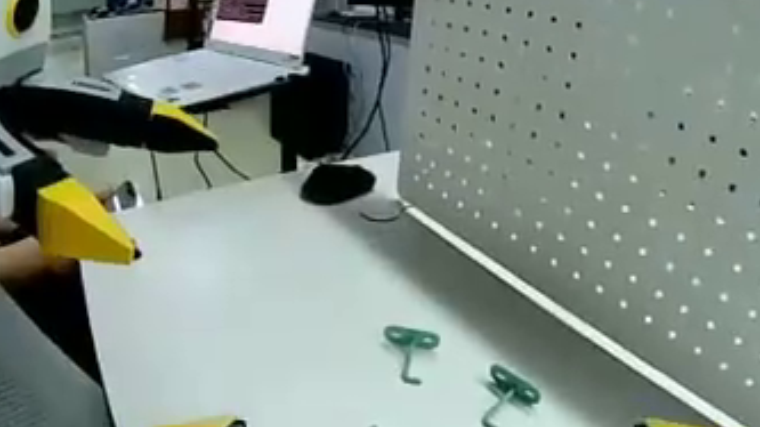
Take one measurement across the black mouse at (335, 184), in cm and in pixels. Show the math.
Real size ≈ 9.0 cm
Edges: (304, 184), (373, 184)
Size in pixels = 373 − 304 = 69 px
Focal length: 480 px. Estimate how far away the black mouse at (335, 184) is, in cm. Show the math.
Depth = focal length × real size / size in pixels = 480 × 9.0 / 69 = 62.6 cm
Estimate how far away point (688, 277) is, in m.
0.324
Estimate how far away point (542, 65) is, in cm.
39.3
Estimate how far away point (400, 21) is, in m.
2.766
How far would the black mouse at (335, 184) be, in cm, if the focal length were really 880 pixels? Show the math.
Depth = focal length × real size / size in pixels = 880 × 9.0 / 69 = 114.8 cm
